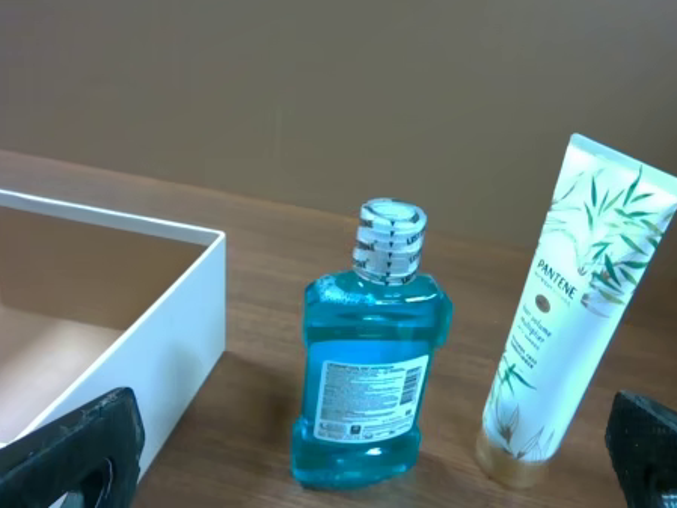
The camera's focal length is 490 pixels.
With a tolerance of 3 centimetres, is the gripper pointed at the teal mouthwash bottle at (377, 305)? nope
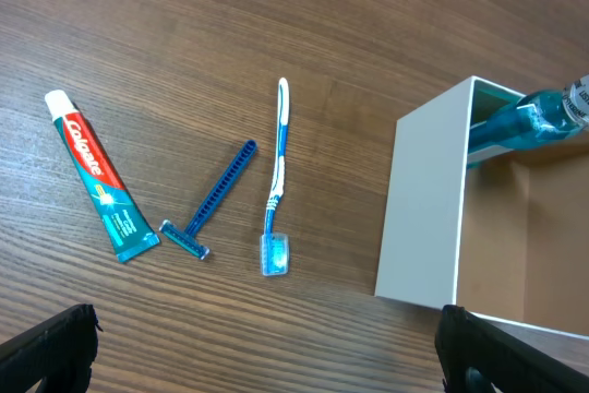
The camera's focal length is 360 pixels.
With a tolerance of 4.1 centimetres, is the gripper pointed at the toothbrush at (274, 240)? nope
